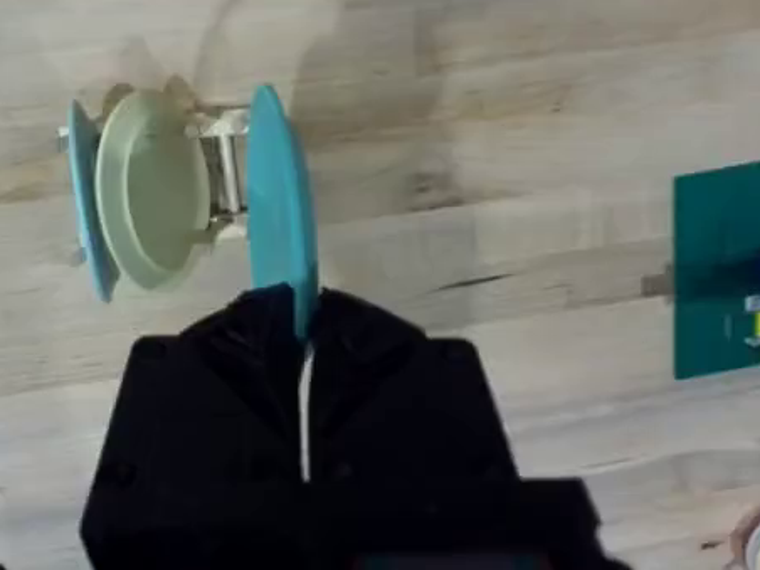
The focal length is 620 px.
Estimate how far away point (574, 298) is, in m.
0.45
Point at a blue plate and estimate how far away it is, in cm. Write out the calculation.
Location: (79, 125)
Edge pixels: (76, 102), (104, 301)
Apparent size = √((104 − 76)² + (301 − 102)²) = 201 px
Actual size ≈ 10.6 cm
Distance = focal length × actual size / apparent size = 620 × 10.6 / 201 = 32.7 cm
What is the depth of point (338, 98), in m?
0.41
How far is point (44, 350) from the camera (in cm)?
43.7
